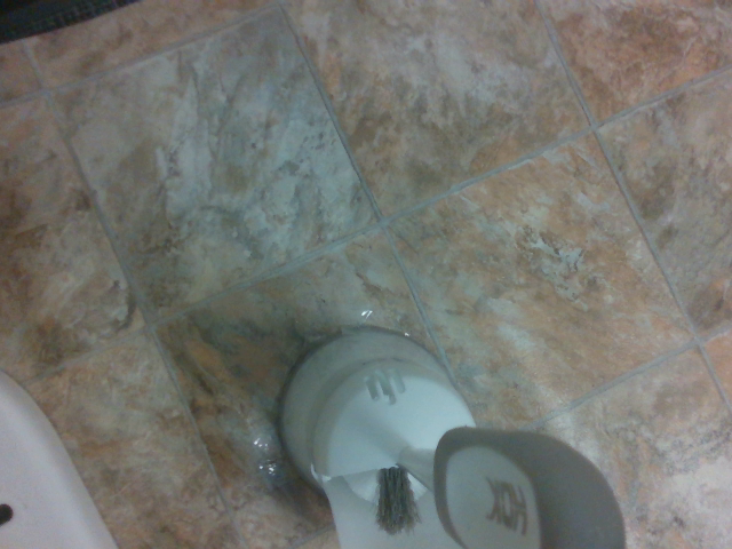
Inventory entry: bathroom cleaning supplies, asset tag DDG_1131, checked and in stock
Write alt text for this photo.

A brush with a grey handle in a round white holder on a mottled tile-patterned floor, seen from above.

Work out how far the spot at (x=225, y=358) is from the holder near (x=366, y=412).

The distance is about 19.4 centimetres.

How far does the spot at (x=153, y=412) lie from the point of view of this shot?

Somewhere near 52.6 centimetres.

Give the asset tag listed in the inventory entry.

The asset tag is DDG_1131.

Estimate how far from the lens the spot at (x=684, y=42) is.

Maybe 59.2 centimetres.

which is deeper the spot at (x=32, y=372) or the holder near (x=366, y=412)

That's the spot at (x=32, y=372).

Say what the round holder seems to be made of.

It seems to be made of plastic.

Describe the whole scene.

The photo looks down at a floor of mottled tan, rust and grey squares. A round white and grey holder stands on it with brush bristles showing and a grey handle rising towards the camera. A smooth white object with a curved edge is partly visible at the lower left, and something dark shows at the top left corner.

